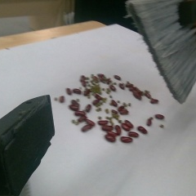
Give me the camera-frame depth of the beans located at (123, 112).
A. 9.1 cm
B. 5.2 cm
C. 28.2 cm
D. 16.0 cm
C
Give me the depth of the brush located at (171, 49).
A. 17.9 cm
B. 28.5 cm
A
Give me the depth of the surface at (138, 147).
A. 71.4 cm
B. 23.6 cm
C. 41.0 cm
B
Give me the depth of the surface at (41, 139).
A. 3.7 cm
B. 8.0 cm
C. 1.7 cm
B
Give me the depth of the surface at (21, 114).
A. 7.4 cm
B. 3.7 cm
A
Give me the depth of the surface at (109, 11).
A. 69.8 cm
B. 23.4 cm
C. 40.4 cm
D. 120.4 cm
D
